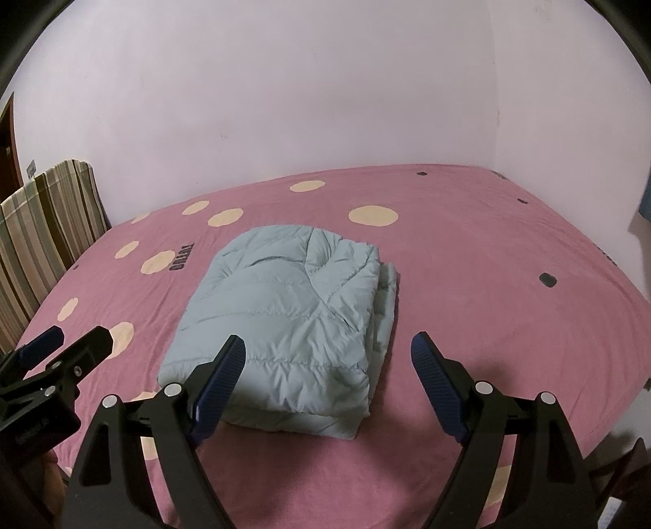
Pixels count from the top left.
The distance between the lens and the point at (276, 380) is 18.2 cm.
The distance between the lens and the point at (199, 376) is 7.9 cm.
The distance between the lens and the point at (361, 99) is 69.9 cm.
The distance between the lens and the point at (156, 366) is 26.9 cm.
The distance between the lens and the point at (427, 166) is 80.2 cm.
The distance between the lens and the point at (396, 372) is 24.5 cm.
